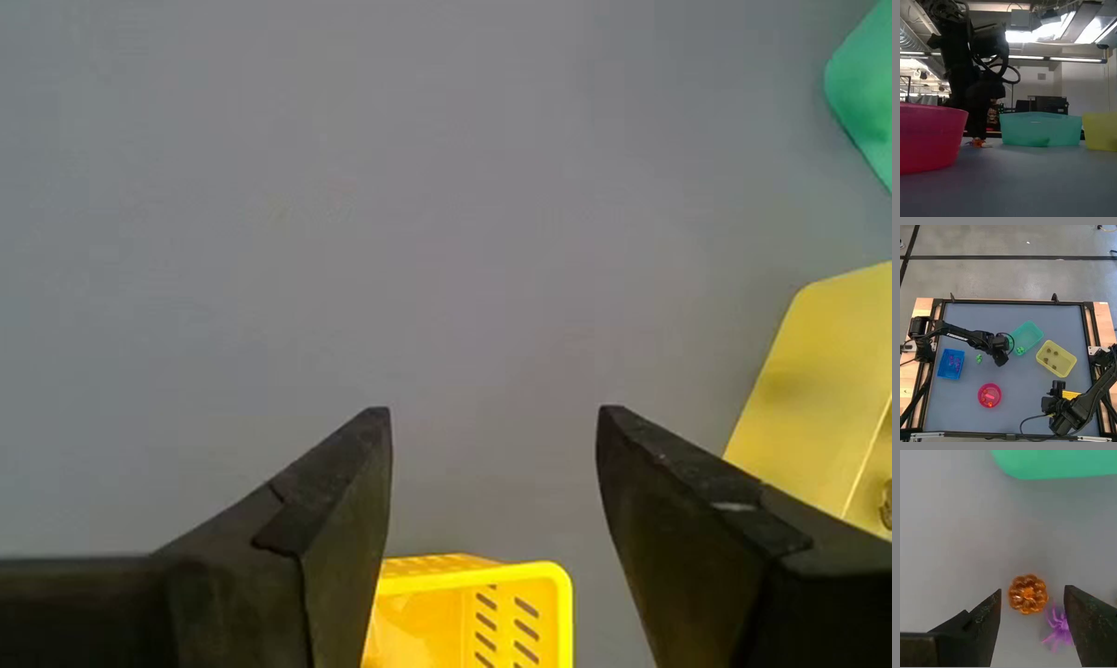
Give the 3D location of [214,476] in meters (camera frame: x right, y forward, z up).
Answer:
(-0.078, 0.202, -0.048)

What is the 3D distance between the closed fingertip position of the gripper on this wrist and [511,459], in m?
0.129

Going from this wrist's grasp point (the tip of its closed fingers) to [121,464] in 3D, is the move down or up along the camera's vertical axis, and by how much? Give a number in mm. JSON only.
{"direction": "down", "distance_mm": 24}

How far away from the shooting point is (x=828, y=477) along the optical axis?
207 millimetres

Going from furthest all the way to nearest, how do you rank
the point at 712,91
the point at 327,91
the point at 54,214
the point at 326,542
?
the point at 712,91 → the point at 327,91 → the point at 54,214 → the point at 326,542

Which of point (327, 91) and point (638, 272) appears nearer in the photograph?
point (327, 91)

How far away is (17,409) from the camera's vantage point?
7.28 inches

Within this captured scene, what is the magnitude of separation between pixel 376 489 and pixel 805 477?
0.193 metres

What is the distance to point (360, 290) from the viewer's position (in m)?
0.218

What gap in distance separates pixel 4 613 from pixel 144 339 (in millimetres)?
177

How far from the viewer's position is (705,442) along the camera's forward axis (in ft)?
0.855

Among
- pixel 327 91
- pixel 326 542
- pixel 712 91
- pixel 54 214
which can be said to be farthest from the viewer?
pixel 712 91

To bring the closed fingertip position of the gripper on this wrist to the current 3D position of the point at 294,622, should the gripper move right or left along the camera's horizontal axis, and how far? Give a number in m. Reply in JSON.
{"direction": "left", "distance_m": 0.024}

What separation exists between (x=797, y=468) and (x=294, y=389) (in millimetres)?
185

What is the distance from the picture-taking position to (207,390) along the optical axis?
0.202 meters

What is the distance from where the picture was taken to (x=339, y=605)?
70 millimetres

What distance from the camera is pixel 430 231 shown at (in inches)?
8.90

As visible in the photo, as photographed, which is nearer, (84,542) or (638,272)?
(84,542)

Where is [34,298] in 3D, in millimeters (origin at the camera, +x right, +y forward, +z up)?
(-129, 187, 11)

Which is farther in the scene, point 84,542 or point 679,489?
point 84,542

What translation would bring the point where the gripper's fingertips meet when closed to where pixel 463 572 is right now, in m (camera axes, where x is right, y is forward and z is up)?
(-0.005, 0.058, -0.048)

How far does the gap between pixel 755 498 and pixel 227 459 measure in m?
0.174

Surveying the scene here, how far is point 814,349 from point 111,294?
264mm

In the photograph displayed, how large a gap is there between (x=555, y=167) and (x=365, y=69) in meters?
0.082

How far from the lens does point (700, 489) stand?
73mm

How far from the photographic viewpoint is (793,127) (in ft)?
0.918

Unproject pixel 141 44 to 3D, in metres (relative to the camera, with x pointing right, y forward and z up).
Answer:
(-0.101, 0.198, 0.097)
